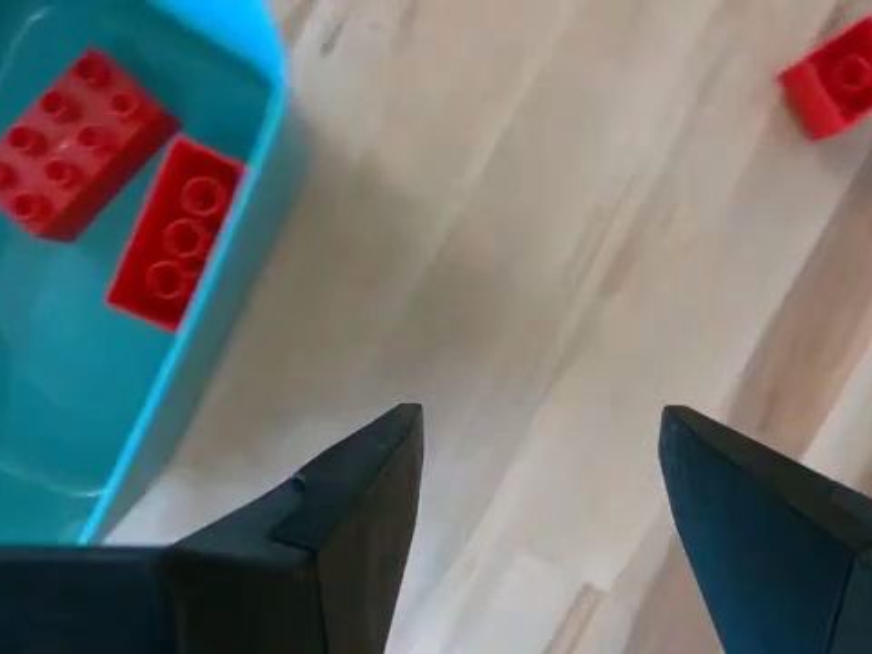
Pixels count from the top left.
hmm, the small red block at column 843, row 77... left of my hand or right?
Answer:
right
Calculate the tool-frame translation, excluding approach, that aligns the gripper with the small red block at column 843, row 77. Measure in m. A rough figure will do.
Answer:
right: 0.12 m and up: 0.07 m
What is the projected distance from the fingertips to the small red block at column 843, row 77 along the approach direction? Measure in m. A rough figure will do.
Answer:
about 0.15 m
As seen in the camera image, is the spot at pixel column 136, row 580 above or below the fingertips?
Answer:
below
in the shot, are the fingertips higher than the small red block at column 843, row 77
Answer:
no
